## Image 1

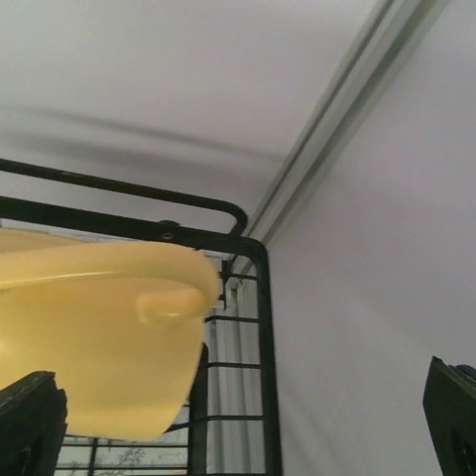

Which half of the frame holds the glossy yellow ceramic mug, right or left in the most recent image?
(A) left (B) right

A

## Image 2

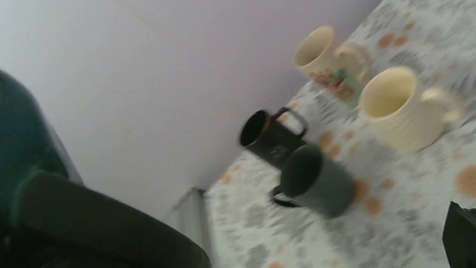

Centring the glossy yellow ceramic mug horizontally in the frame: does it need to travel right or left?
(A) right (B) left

B

